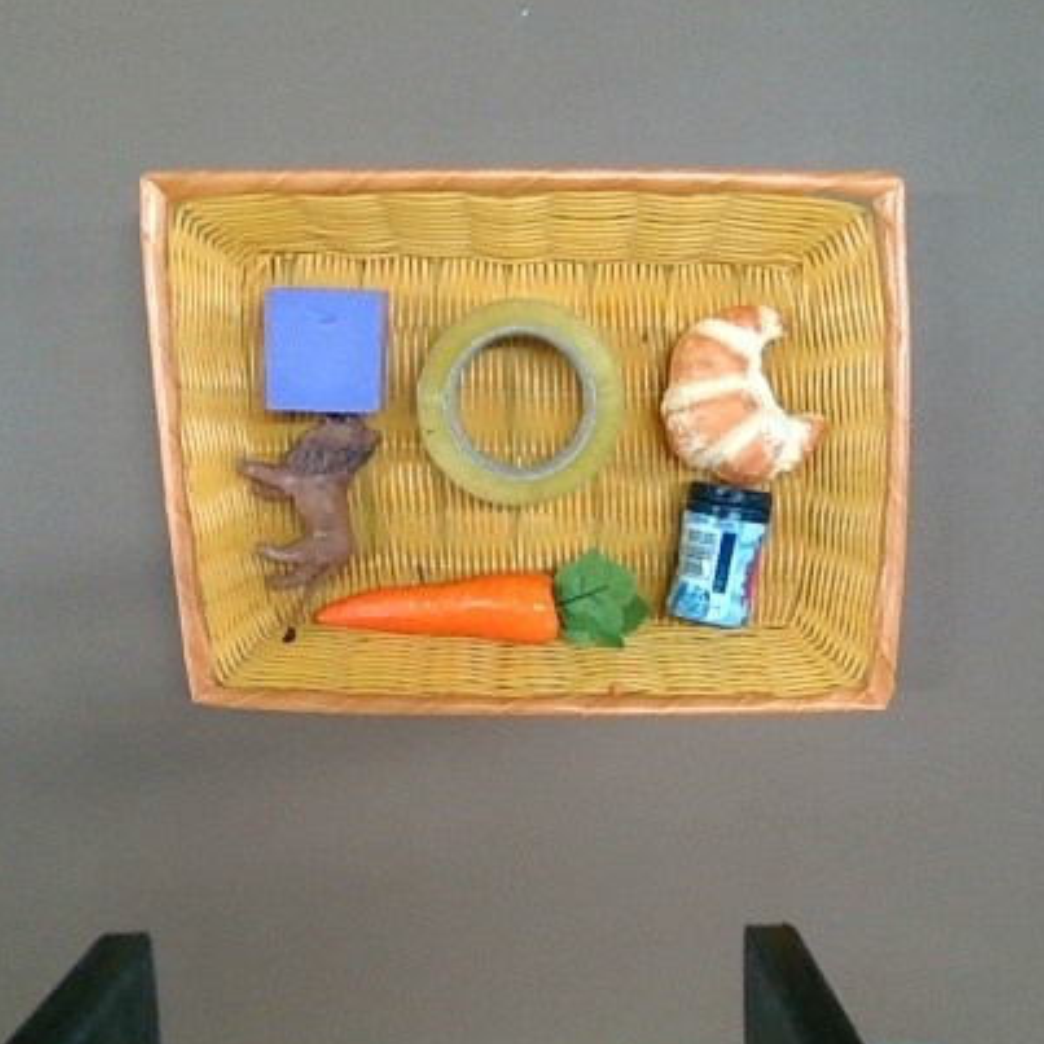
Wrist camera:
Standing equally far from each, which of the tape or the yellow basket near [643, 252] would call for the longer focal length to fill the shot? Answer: the tape
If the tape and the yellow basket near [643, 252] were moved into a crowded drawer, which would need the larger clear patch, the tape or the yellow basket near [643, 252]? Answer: the yellow basket
